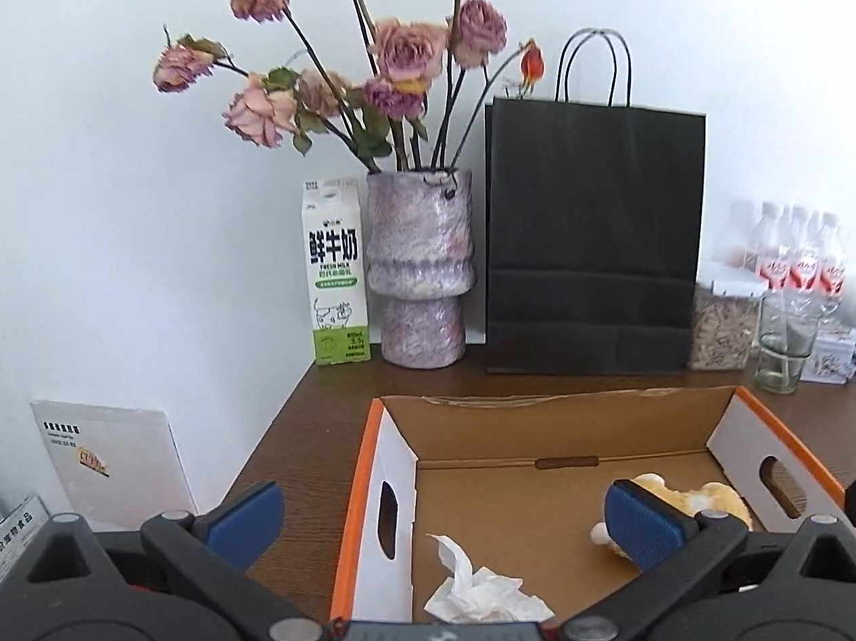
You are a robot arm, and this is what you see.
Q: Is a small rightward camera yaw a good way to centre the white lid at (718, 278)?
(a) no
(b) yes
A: b
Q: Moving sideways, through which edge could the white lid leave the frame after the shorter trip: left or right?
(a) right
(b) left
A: a
